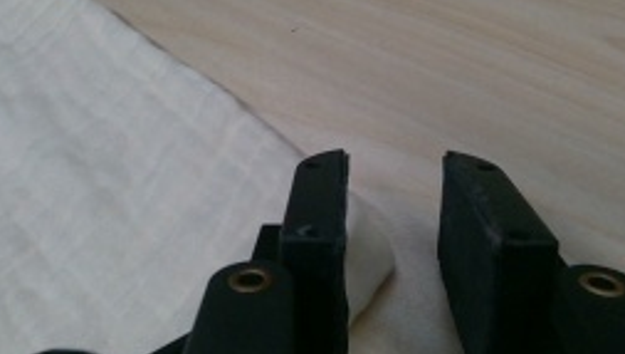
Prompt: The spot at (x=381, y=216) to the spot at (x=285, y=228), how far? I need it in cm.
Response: approx 5.5 cm

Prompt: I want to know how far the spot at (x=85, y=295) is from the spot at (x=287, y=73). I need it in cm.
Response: roughly 7.8 cm

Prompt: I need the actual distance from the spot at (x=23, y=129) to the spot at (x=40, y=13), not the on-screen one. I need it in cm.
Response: It comes to 5.4 cm.

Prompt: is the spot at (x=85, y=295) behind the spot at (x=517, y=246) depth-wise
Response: Yep.

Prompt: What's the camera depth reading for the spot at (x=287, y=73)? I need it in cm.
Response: Roughly 15.6 cm.

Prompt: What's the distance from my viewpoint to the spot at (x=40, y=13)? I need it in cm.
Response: Around 19.2 cm.

